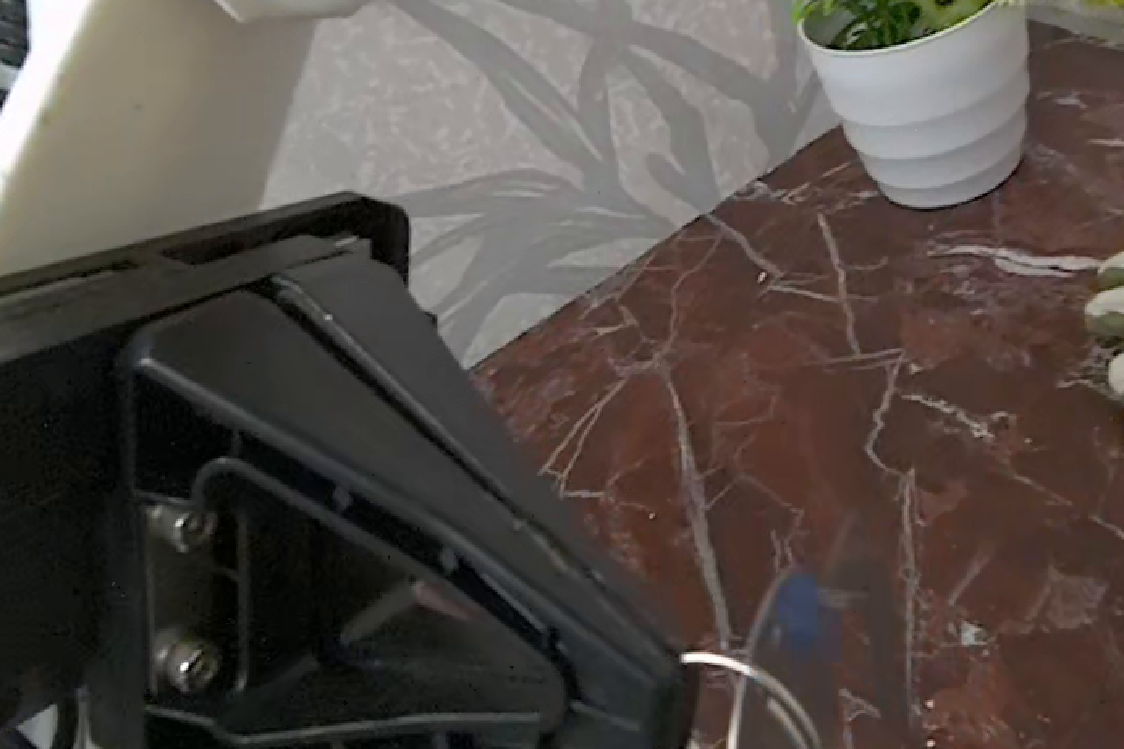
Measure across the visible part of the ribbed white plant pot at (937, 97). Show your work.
True size: about 10.8 cm
Edge pixels: (841, 124), (1028, 96)
Size in pixels = sqrt((1028 - 841)^2 + (124 - 96)^2) = 189 px
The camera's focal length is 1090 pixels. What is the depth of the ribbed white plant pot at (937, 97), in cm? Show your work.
Depth = focal length * true size / size in pixels = 1090 * 10.8 / 189 = 62.3 cm
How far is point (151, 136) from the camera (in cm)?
15.4
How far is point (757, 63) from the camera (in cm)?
84.0
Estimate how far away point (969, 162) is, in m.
0.644
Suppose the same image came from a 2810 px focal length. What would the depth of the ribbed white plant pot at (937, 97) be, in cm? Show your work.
Depth = focal length * true size / size in pixels = 2810 * 10.8 / 189 = 160.6 cm
